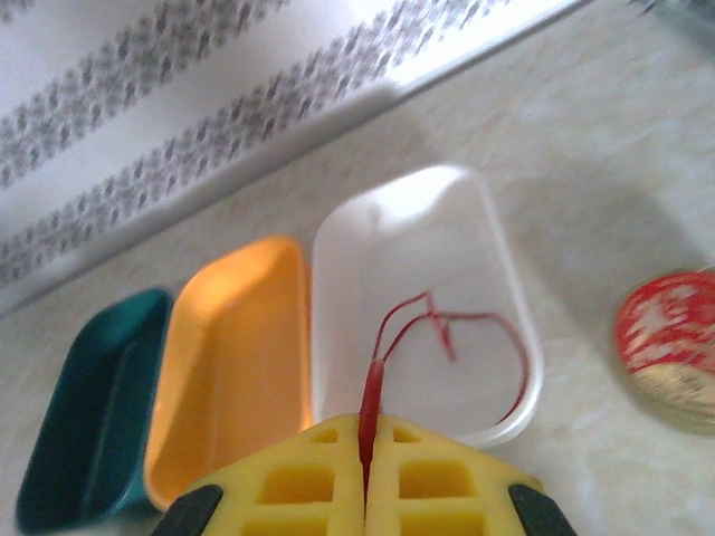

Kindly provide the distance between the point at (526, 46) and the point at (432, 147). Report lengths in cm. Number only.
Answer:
17.7
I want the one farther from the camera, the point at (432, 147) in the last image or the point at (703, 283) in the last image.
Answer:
point at (432, 147) in the last image
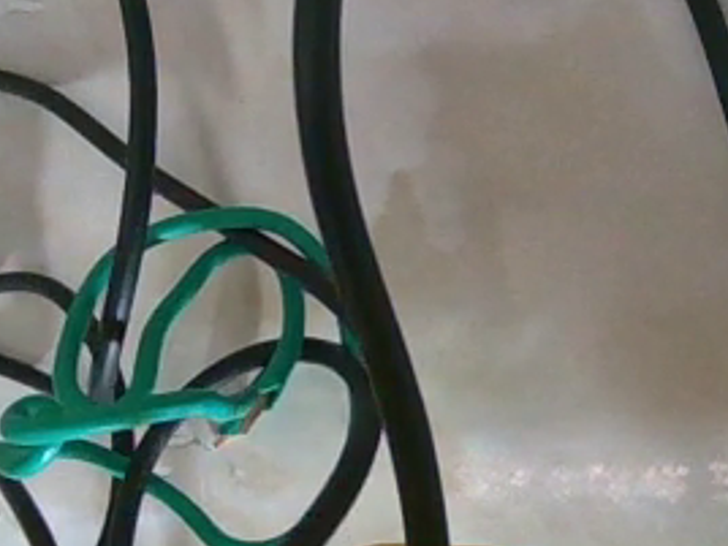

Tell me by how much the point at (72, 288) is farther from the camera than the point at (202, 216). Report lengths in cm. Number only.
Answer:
2.6
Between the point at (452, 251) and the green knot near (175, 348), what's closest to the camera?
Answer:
point at (452, 251)
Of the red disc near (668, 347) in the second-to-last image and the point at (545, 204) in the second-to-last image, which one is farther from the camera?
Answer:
point at (545, 204) in the second-to-last image
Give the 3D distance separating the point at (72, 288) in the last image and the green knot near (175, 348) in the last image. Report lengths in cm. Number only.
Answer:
2.1
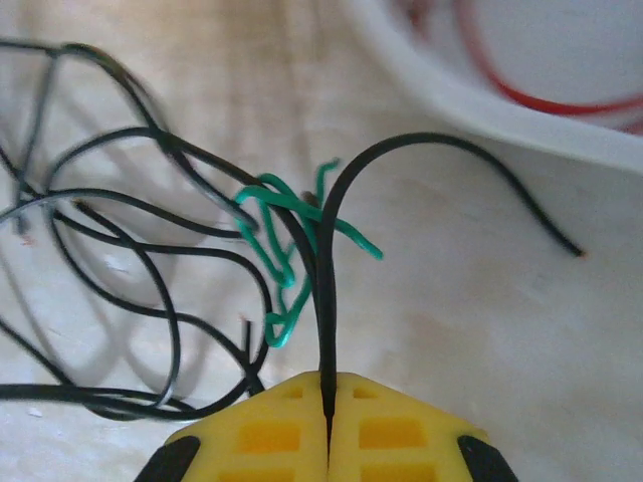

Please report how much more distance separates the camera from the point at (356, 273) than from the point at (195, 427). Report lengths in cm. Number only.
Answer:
8.1
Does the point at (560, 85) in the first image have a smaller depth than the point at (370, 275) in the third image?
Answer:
no
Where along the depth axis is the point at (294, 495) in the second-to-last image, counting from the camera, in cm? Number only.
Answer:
16.3
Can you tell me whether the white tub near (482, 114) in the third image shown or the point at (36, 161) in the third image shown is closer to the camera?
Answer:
white tub near (482, 114) in the third image shown
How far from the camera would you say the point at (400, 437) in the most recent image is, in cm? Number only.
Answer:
7.1
